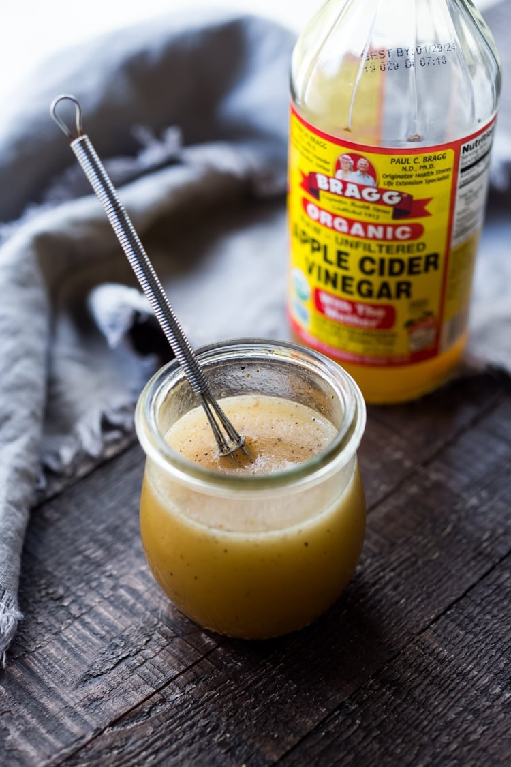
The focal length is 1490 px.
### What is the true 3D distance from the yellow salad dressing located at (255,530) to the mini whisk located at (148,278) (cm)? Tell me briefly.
Just about 8.2 centimetres.

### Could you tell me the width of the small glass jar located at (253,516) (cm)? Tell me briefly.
Around 6.8 centimetres, I'd say.

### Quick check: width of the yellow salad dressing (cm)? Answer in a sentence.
It measures about 6.9 centimetres.

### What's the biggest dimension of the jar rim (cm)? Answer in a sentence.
It measures roughly 7.0 centimetres.

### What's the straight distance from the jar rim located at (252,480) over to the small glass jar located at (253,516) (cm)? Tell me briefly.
About 1.7 centimetres, straight-line.

